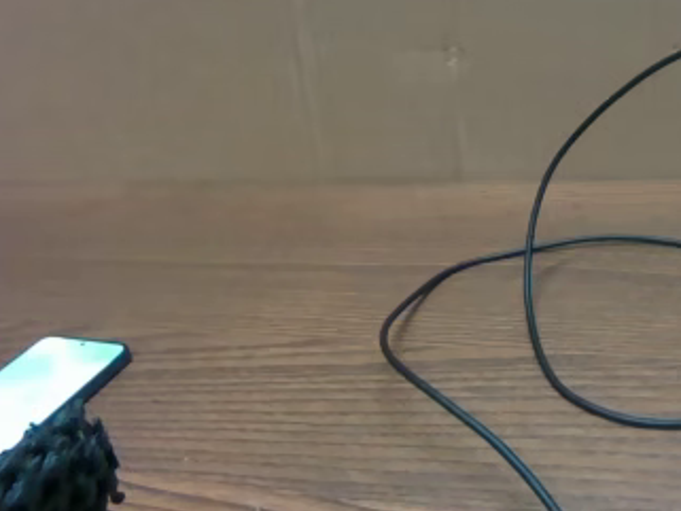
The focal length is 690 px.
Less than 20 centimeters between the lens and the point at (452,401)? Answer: No.
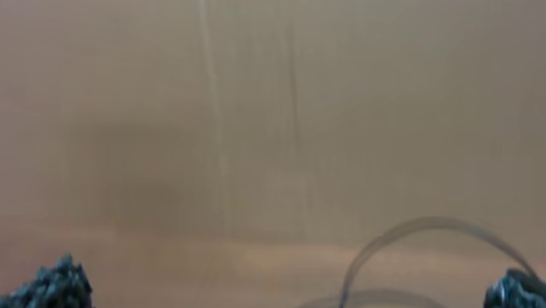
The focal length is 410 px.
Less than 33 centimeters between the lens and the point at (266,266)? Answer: No.
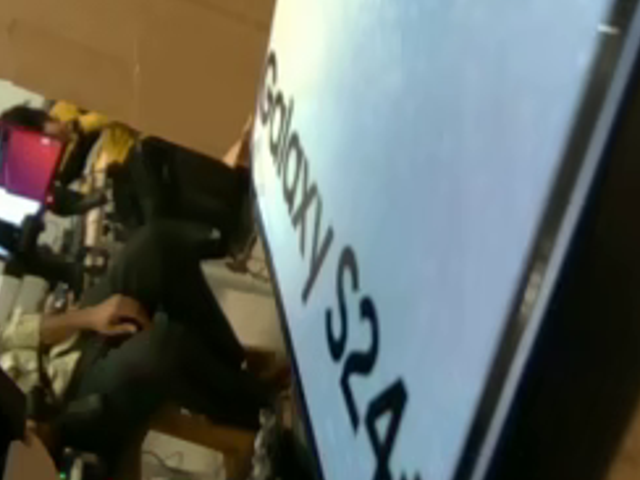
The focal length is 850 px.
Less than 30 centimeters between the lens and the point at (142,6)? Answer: No.
